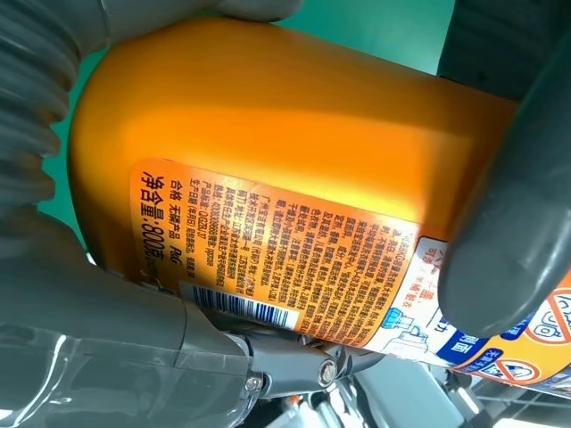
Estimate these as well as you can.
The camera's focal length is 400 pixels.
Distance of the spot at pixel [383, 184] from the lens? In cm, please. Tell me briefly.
Roughly 7.9 cm.

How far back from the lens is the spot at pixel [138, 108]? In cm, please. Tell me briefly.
Approximately 8.2 cm.

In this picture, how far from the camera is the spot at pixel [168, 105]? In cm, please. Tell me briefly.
8.1 cm.

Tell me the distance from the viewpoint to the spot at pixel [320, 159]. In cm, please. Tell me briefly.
Roughly 8.0 cm from the viewpoint.

